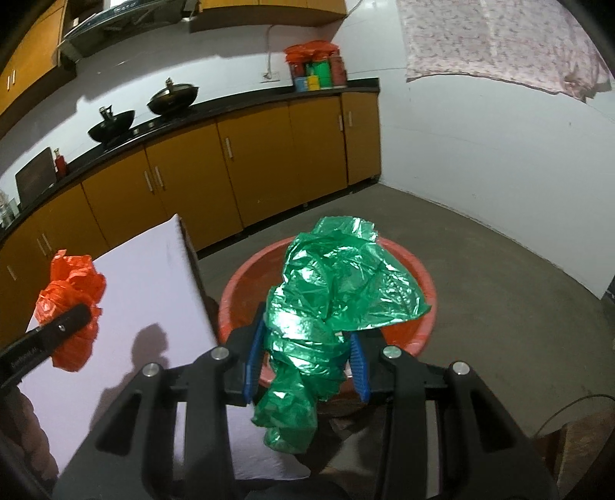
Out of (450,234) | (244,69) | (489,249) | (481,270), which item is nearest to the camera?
(481,270)

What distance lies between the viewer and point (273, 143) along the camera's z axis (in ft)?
3.99

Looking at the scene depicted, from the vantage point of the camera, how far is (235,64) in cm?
128.5

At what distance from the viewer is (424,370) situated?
0.213 feet

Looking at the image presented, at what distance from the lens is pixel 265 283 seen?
0.39m

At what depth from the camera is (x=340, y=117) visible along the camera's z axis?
53.16 inches

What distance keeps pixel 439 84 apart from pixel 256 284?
1.52 m

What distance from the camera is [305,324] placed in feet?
0.31

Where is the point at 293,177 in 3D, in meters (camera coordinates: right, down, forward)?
(-0.077, -0.443, 1.387)

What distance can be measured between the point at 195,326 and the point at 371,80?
186.1 centimetres

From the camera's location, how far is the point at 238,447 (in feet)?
0.52

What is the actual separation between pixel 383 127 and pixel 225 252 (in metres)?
1.42

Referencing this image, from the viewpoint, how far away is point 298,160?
1.35 meters

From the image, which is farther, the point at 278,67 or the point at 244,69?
the point at 278,67

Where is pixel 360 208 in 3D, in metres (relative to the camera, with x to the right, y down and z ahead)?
(0.359, -0.283, 1.523)

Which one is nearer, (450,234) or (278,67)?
(450,234)

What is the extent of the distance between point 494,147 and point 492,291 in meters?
0.81
